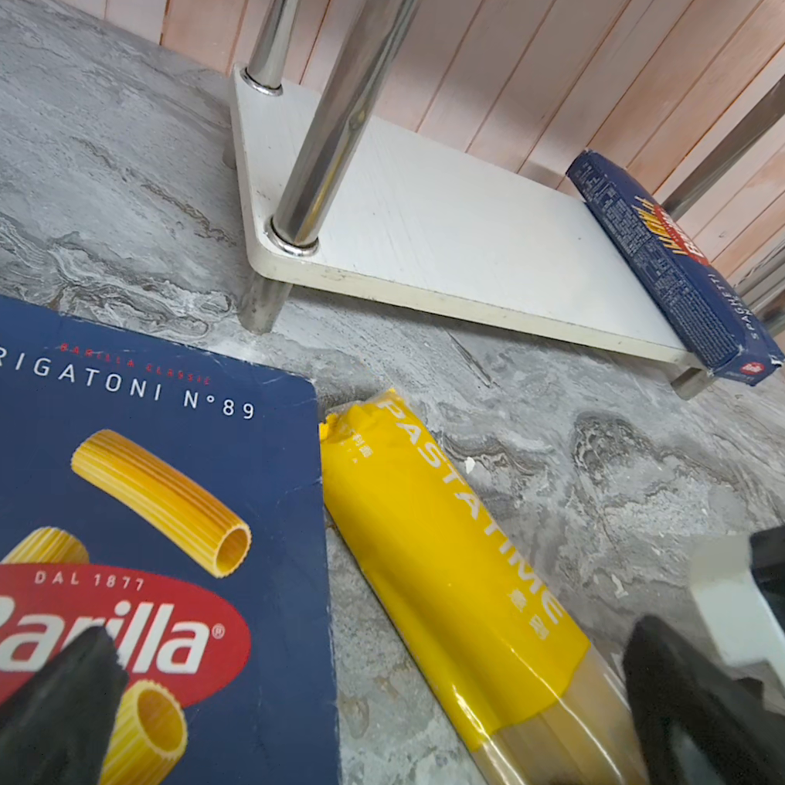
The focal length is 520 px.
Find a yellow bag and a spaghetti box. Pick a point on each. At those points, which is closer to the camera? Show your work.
Yellow bag: pixel (532, 698), depth ≈ 21.4 cm
Spaghetti box: pixel (691, 292), depth ≈ 44.7 cm
Compare the depths: 21.4 < 44.7
Closer to the camera: yellow bag
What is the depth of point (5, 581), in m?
0.13
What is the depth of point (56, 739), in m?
0.07
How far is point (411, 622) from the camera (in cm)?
23.3
